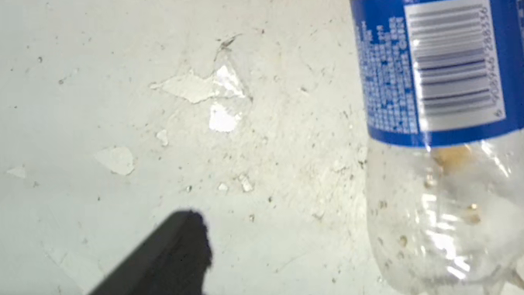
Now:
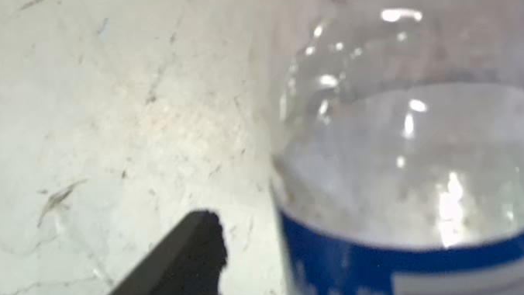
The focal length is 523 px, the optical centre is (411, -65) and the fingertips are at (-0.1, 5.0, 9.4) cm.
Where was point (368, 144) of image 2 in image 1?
out of view
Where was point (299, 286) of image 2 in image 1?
[362, 31]
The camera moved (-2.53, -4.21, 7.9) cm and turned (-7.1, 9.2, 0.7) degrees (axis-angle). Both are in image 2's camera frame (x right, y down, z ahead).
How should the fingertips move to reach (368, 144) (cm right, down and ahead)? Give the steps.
In image 1: out of view, so can't triangulate
Depth by eye ≈ 7.2 cm
Right of the camera ≈ -0.6 cm
Down from the camera ≈ 2.7 cm
From the fingertips = (right, down, depth) − fingertips = (-0.6, 2.7, 7.2) − (-0.1, 5.0, 9.4) = (-0.5, -2.3, -2.2) cm
If I closed now, would that point be between the fingertips? no
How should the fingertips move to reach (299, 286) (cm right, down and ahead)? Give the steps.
In image 1: (362, 31)
Lens distortion: small
Corrected for the turn = (362, 31) rotated by (7.1, -9.2, -0.7) degrees = (277, -32)
Disparity in y = -32 − 286 = -318 px
Pixels from centre = -32 − (-65) = 33 px
Depth = (focal length × move down − pixels from centre × move ahead) ÷ disparity = (523 × (-4.21) − 33 × 7.9) ÷ (-318) = (-2201.83 − 260.7) ÷ (-318) = -2462.53 ÷ (-318) = 7.7 cm
Right of the camera ≈ -1.7 cm
Down from the camera ≈ 4.9 cm
From the fingertips = (right, down, depth) − fingertips = (-1.7, 4.9, 7.7) − (-0.1, 5.0, 9.4) = (-1.6, -0.1, -1.7) cm
If I closed now, would that point be between the fingertips? yes
